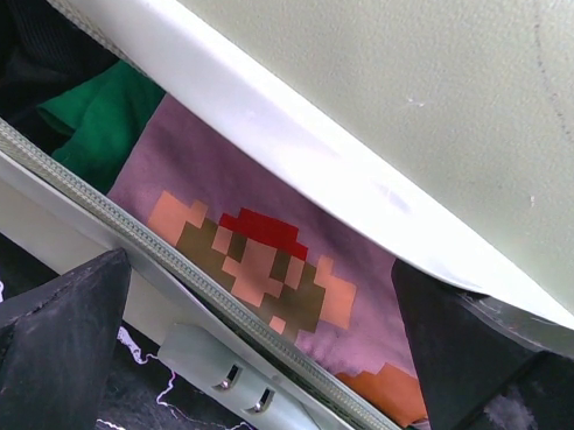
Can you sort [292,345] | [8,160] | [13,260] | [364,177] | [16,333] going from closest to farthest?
[16,333], [364,177], [8,160], [292,345], [13,260]

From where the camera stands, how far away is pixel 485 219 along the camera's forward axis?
112mm

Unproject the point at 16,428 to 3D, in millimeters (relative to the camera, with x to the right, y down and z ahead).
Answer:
(-48, 38, 79)

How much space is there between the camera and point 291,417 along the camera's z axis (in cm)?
16.5

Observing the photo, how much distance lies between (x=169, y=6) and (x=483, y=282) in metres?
0.092

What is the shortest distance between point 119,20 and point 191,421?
211 mm

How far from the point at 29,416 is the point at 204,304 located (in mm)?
69

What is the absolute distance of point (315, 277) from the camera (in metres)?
0.192

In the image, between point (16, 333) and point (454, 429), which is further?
point (454, 429)

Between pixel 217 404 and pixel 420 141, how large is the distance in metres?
0.203

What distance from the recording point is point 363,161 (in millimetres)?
102

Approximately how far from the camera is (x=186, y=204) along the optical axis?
0.185 metres

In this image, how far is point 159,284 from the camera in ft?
0.489

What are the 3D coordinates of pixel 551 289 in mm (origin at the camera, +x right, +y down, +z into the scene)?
(69, 19, 121)

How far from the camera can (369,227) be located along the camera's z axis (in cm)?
10.2

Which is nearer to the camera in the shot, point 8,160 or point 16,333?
point 16,333

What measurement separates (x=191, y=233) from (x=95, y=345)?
72 millimetres

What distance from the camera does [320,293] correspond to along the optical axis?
0.627ft

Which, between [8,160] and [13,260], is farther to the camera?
[13,260]

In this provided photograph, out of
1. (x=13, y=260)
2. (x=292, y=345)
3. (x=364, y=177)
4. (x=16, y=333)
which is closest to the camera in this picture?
(x=16, y=333)

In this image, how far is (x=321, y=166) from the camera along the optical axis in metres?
0.099

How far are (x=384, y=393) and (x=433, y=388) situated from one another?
8.0 centimetres

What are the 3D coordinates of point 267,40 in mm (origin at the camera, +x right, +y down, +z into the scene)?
(-4, -37, 95)
